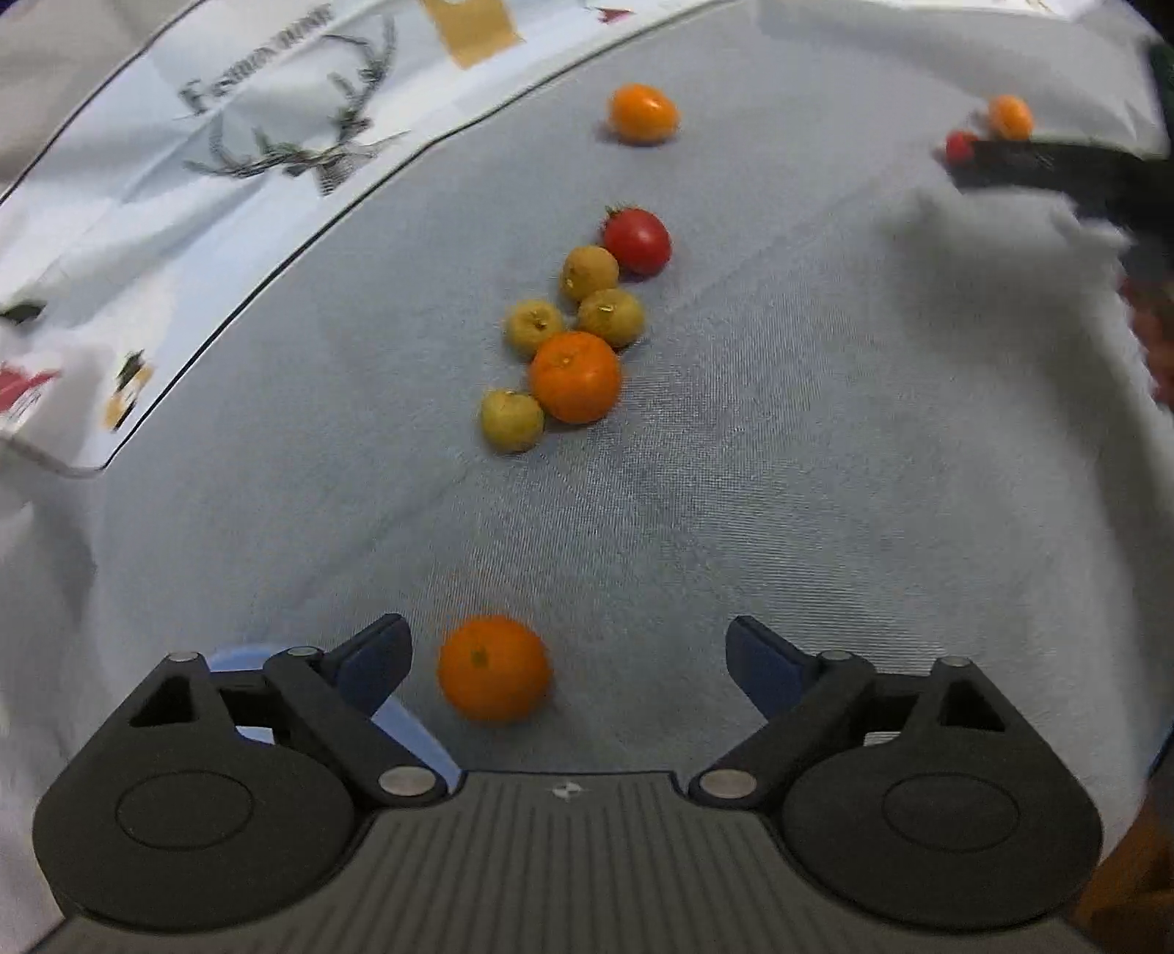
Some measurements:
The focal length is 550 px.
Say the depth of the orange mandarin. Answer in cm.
Approx. 16.6 cm.
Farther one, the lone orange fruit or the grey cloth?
The lone orange fruit.
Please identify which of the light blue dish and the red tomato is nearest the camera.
The light blue dish.
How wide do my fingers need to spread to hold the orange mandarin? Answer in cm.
Approx. 3.8 cm.
